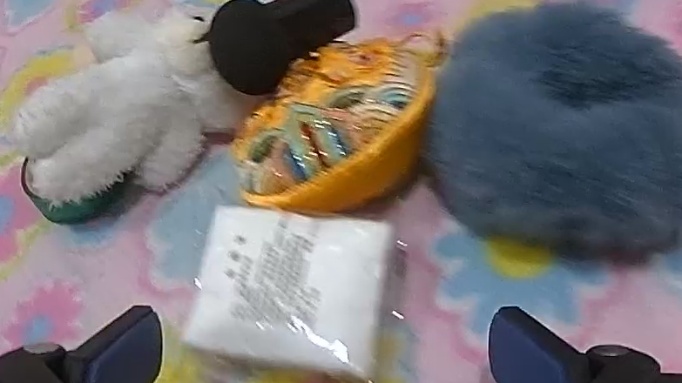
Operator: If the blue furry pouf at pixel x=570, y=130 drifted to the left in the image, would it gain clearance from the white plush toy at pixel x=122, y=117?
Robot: No
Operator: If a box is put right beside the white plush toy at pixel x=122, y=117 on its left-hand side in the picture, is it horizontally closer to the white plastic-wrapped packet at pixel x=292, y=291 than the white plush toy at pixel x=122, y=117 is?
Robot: No
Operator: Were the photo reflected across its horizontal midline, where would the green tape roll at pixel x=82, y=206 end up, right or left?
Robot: Left
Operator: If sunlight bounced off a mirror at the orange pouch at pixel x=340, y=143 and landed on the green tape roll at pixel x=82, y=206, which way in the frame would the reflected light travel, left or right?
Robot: Left
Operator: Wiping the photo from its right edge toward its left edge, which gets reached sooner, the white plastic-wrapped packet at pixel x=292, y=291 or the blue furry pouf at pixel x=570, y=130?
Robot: The blue furry pouf
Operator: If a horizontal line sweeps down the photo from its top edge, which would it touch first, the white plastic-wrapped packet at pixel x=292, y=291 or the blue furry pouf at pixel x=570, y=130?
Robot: The blue furry pouf
